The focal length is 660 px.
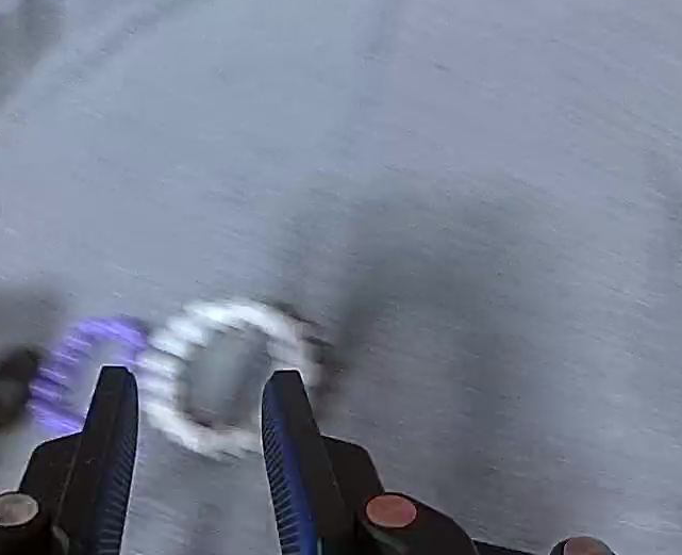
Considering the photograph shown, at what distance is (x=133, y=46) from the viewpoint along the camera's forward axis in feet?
1.374

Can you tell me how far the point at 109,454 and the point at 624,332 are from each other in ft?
0.562

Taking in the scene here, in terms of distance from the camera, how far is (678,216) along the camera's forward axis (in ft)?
0.720

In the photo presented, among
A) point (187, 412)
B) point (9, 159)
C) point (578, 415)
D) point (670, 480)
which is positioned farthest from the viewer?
point (9, 159)

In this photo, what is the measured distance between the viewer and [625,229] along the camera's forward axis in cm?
22.5

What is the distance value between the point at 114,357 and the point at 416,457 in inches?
5.44

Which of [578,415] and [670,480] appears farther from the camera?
[578,415]

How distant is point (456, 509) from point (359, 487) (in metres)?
0.110

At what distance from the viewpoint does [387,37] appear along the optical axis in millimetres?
328

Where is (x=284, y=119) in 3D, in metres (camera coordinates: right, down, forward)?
(-0.027, -0.077, 0.316)

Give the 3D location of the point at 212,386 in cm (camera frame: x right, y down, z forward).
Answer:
(-4.7, 4.1, 24.1)

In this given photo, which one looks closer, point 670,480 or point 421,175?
point 670,480

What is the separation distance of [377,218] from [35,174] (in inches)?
9.07

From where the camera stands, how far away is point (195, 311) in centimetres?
26.3

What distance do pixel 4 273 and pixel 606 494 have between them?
0.308m

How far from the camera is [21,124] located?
41.0 cm

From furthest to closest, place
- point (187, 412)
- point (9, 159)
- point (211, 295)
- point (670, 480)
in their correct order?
point (9, 159) → point (211, 295) → point (187, 412) → point (670, 480)

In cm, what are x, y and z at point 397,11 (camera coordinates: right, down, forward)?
(3.5, -14.3, 33.8)

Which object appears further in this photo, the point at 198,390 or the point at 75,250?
the point at 75,250

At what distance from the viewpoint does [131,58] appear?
0.409 meters

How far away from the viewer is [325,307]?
0.808 feet

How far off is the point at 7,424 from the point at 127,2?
342 mm

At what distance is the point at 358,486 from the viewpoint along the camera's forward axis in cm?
9.4
